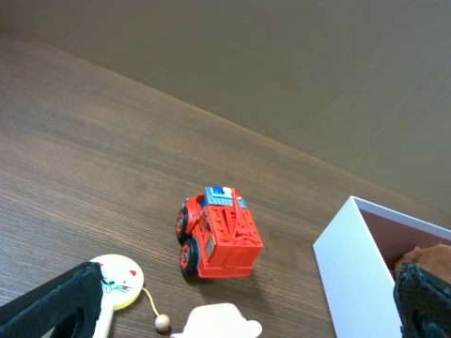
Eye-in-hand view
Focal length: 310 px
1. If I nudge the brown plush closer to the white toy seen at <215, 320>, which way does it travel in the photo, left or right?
left
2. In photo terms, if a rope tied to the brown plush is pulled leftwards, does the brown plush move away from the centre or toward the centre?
toward the centre
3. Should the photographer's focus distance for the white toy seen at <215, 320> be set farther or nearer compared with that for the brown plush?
nearer
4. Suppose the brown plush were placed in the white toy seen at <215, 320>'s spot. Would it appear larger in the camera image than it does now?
yes
